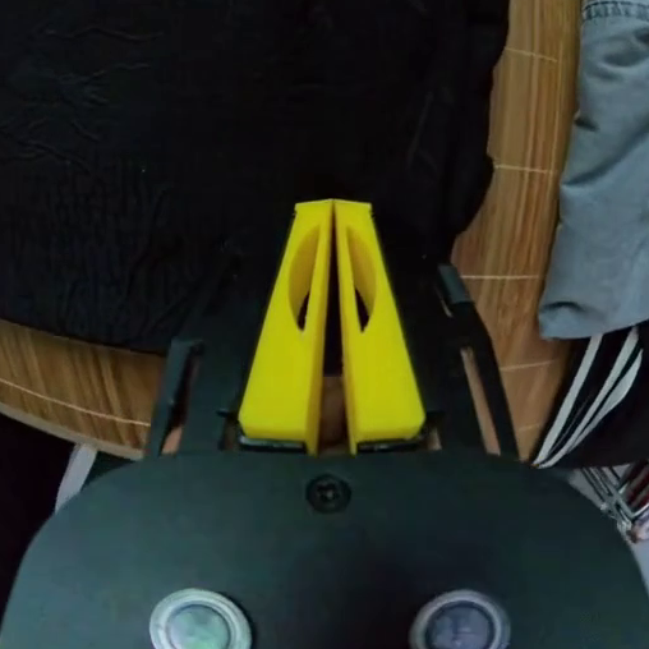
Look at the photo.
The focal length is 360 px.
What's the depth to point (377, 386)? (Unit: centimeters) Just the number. 7.1
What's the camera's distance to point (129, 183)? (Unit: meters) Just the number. 0.133
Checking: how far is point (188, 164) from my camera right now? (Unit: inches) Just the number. 5.1
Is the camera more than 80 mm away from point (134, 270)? yes
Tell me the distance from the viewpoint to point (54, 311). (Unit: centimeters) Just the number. 16.4
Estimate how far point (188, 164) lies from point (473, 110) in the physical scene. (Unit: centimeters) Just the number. 12.1
